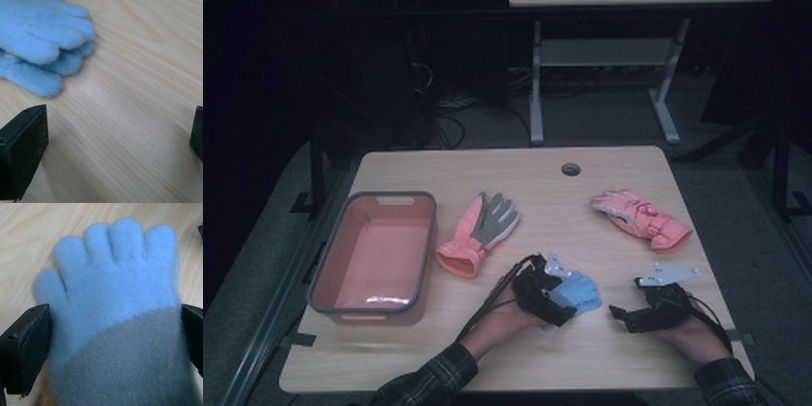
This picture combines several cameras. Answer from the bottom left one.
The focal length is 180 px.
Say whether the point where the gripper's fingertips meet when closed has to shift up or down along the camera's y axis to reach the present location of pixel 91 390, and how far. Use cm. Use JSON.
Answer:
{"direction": "down", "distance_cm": 2.5}

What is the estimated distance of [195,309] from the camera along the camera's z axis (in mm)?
87

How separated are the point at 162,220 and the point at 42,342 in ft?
0.422

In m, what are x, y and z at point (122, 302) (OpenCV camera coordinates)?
(0.010, -0.001, 0.086)

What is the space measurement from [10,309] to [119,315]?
0.227ft

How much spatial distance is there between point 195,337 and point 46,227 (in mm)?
122

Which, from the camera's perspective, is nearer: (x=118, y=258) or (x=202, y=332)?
(x=202, y=332)

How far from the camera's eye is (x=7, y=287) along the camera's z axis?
115 mm

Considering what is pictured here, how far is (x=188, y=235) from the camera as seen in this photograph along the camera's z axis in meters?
0.141

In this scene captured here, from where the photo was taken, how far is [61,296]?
0.094 metres

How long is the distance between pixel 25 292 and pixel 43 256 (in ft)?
0.095

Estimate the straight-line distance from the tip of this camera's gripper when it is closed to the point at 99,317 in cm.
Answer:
3.2

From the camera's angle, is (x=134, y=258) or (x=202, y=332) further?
(x=134, y=258)

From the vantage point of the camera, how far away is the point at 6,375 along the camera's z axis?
63 millimetres

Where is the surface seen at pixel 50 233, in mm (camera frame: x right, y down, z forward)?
(-37, -52, 133)

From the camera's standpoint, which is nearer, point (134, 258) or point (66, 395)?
point (66, 395)

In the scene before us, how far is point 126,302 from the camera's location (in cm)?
8.6

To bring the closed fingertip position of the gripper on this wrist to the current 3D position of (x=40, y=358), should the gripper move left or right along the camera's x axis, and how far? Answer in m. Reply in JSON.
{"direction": "left", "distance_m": 0.034}

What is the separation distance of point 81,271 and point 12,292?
1.96 inches

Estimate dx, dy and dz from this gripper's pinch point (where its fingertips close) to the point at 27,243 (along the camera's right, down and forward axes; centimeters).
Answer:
(-6.0, -5.0, 1.5)

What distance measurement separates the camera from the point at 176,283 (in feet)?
0.365

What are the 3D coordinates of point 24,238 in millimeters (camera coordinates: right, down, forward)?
(-55, -47, 130)

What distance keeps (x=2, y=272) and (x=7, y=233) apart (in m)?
0.033

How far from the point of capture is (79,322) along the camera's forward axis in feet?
0.278

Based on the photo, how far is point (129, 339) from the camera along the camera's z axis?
78 mm
